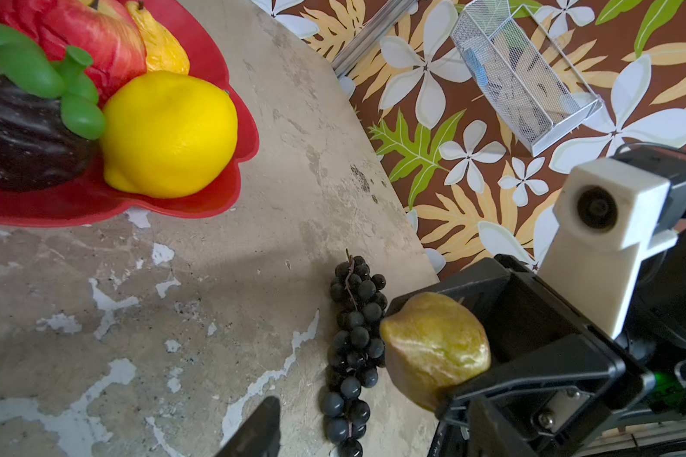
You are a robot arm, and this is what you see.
Which way is the grapes at pixel [352, 352] from the fingertips, left or right, and how far? (in metres) -> 0.019 m left
How much does the wrist need to advance for the fingertips to be even with the grapes at pixel [352, 352]? (in metres) -> 0.142 m
